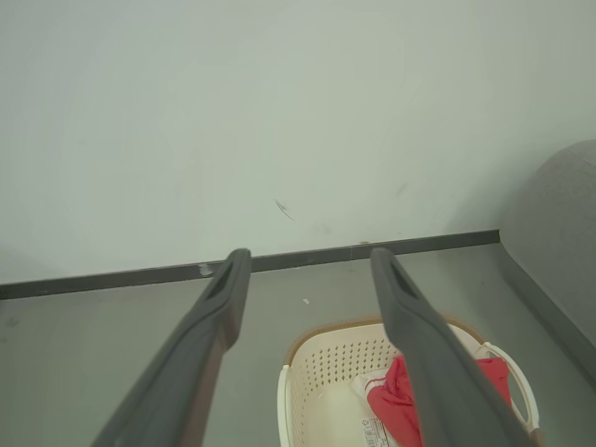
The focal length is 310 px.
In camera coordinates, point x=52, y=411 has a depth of 51 centimetres.
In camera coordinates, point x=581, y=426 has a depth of 44 centimetres.
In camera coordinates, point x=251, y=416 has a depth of 50 centimetres.
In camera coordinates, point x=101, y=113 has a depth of 51 centimetres.
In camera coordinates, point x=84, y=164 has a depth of 56 centimetres.
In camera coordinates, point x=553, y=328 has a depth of 54 centimetres.
